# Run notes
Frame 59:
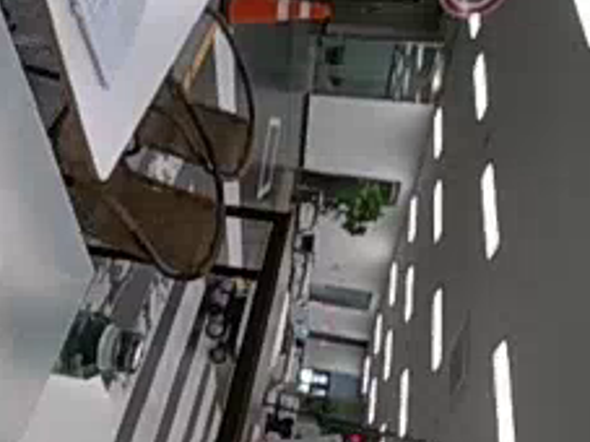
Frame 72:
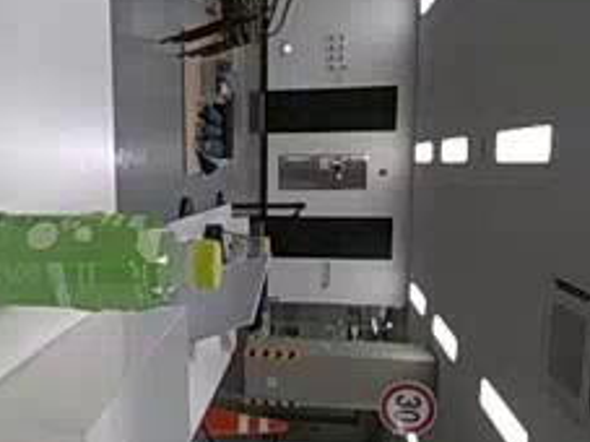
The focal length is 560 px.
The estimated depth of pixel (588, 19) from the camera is 4.21 m.
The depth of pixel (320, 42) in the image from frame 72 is 11.28 m.
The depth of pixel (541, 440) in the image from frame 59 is 4.36 m.
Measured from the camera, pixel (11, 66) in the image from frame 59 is 0.33 m away.
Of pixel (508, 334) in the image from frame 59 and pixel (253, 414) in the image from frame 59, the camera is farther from pixel (508, 334) in the image from frame 59.
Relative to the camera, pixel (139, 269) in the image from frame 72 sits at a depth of 0.31 m.
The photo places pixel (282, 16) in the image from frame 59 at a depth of 4.57 m.
